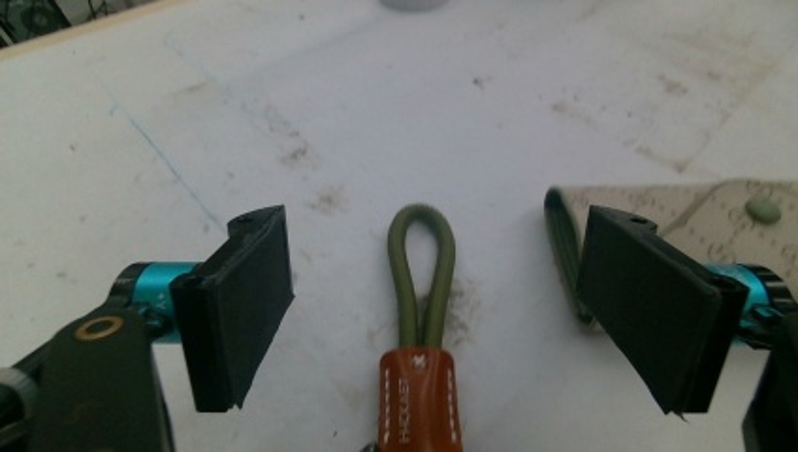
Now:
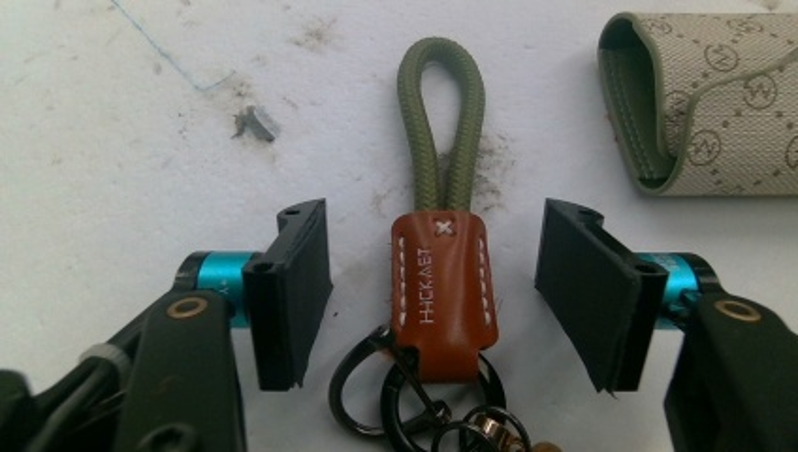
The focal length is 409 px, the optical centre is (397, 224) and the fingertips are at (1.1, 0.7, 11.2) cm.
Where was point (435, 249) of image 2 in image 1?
[413, 378]
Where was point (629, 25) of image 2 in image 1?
[559, 197]
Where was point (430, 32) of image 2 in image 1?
[415, 196]
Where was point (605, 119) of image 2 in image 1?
[552, 264]
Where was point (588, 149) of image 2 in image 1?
[539, 290]
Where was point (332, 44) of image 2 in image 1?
[339, 207]
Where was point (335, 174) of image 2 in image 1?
[339, 314]
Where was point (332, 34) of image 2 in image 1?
[339, 199]
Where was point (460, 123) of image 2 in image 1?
[436, 269]
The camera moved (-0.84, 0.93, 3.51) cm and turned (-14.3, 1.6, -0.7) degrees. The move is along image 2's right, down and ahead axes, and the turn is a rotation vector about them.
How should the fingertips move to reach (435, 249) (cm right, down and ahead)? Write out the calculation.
Match in image 1: (413, 378)
Lens distortion: small
Corrected for the turn = (413, 378) rotated by (14.3, -1.6, 0.7) degrees = (400, 269)
Disparity in x = 400 - 435 = -35 px
Pixels from centre = 400 - 397 = 3 px
Depth = (focal length · move right - pixels from centre · move ahead) / disparity = (409 · (-0.84) - 3 · 3.51) / (-35) = (-343.56 - 10.53) / (-35) = -354.09 / (-35) = 10.1 cm
Right of the camera = (x - centre x) · depth / focal length = (435 - 397) · 10.1 / 409 = 0.9 cm
Down from the camera = (y - centre y) · depth / focal length = (249 - 224) · 10.1 / 409 = 0.6 cm
Offset = (right, down, depth) - fingertips = (0.9, 0.6, 10.1) - (1.1, 0.7, 11.2) = (-0.2, -0.1, -1.1) cm
If I closed now, would that point be between the fingertips? yes
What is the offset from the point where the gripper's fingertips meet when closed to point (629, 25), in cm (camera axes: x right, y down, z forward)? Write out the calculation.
Match in image 1: (559, 197)
Lens distortion: small
Corrected for the turn = (559, 197) rotated by (14.3, -1.6, 0.7) degrees = (554, 93)
Disparity in x = 554 - 629 = -75 px
Pixels from centre = 554 - 397 = 157 px
Depth = (focal length · move right - pixels from centre · move ahead) / disparity = (409 · (-0.84) - 157 · 3.51) / (-75) = (-343.56 - 551.07) / (-75) = -894.63 / (-75) = 11.9 cm
Right of the camera = (x - centre x) · depth / focal length = (629 - 397) · 11.9 / 409 = 6.8 cm
Down from the camera = (y - centre y) · depth / focal length = (25 - 224) · 11.9 / 409 = -5.8 cm
Offset = (right, down, depth) - fingertips = (6.8, -5.8, 11.9) - (1.1, 0.7, 11.2) = (5.7, -6.5, 0.7) cm
If I closed now, would that point be between the fingertips? no
